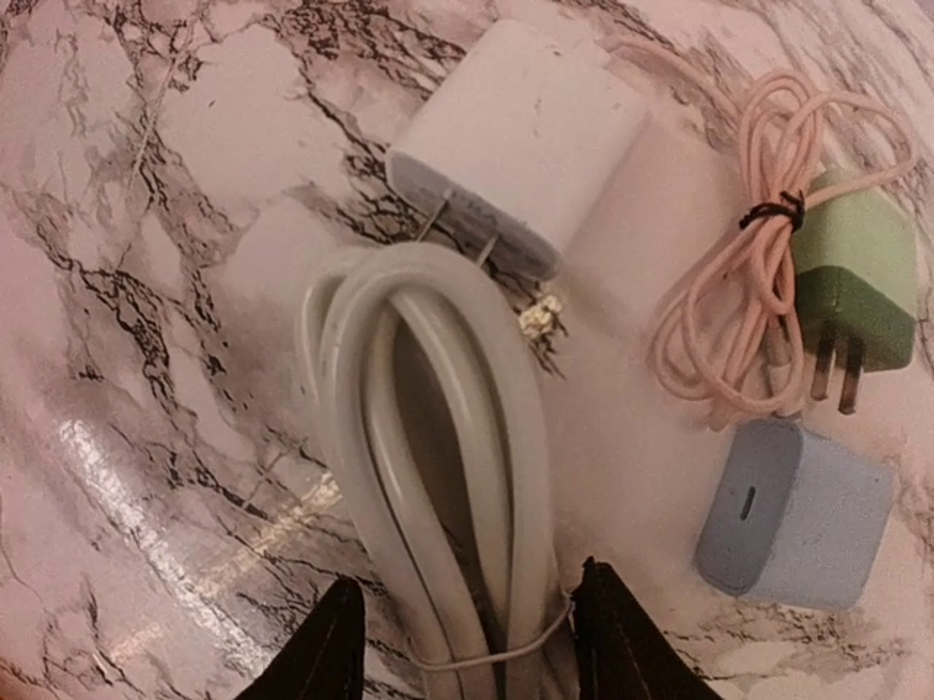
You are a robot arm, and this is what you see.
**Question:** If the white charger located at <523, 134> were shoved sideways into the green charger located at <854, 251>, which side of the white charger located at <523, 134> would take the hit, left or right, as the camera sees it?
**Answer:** right

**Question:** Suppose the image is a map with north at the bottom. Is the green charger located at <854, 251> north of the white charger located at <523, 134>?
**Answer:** yes

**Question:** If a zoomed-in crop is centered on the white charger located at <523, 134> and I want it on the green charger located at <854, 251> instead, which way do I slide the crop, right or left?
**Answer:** right

